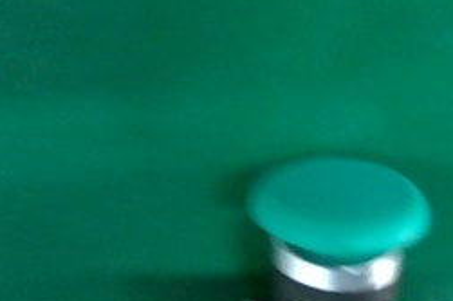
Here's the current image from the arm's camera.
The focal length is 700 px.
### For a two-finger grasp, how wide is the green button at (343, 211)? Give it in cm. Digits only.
2.5

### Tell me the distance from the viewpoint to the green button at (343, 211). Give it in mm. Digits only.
162

